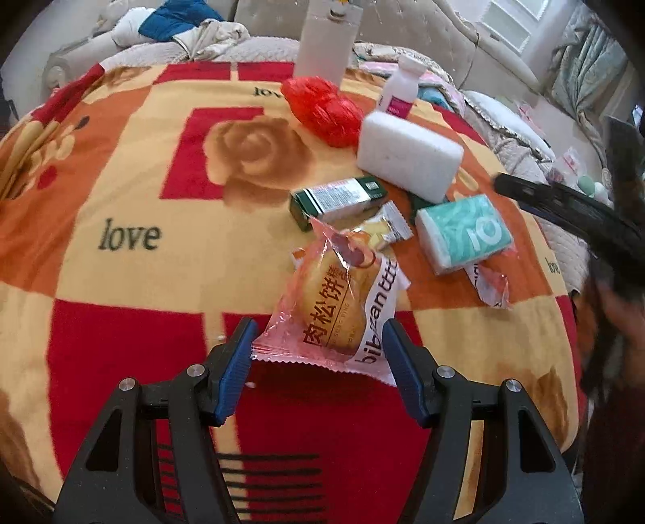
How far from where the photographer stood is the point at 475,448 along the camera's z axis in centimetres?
11.5

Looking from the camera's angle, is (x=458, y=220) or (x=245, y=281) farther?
(x=458, y=220)

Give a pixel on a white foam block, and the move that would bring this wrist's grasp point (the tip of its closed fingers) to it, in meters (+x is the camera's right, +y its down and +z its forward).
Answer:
[409,155], offset (0.074, -0.123, 0.050)

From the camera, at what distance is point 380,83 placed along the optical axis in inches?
15.91

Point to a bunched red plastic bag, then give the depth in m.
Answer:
(323, 107), 0.199 m

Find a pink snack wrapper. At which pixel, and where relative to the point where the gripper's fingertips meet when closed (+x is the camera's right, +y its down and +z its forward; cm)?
[335, 315], offset (0.7, -1.2, -2.4)

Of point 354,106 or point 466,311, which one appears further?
point 354,106

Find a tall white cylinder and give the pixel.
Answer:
(325,40)

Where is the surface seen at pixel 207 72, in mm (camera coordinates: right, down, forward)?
(-184, -315, 288)

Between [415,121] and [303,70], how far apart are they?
20.2cm

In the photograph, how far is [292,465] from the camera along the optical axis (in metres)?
0.10

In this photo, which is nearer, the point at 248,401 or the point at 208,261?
the point at 248,401

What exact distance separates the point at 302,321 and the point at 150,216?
138 millimetres

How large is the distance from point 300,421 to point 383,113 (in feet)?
0.77

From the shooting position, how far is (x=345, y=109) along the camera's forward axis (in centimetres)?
20.2

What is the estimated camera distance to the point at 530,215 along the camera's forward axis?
301 mm

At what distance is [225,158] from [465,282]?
232 millimetres

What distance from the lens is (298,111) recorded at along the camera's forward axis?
210mm

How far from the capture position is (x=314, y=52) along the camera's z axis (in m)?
0.20

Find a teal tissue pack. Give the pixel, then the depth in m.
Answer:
(464, 234), 0.164 m

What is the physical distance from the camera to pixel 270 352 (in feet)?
0.35

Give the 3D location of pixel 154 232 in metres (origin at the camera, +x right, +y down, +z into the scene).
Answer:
(-0.114, -0.021, 0.145)

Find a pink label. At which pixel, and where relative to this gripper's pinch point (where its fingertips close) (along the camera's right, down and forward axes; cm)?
[399,107], offset (11.0, -24.8, 15.0)
